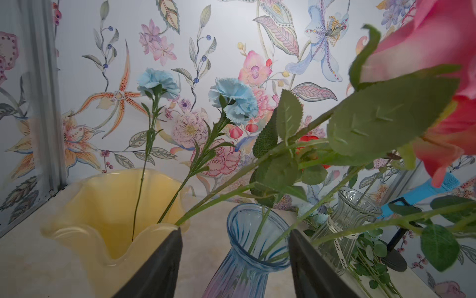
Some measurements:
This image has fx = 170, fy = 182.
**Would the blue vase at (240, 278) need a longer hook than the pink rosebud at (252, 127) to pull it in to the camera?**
No

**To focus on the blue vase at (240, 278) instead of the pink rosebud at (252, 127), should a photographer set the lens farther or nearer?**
Nearer

